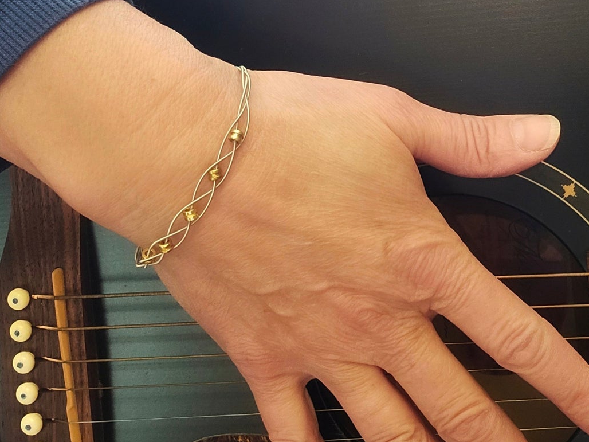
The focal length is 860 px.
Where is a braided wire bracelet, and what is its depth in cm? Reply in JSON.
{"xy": [202, 186], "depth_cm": 23.8}
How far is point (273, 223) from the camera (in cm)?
24.3
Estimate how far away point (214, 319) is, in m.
0.258
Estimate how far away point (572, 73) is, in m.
0.276
